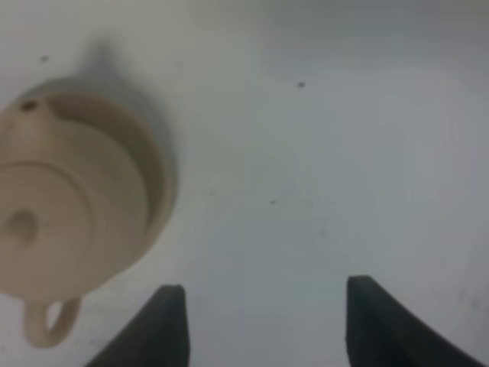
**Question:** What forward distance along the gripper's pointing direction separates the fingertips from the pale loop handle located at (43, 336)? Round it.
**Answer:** 13 centimeters

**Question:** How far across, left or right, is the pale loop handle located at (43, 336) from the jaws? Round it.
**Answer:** 12 centimeters left

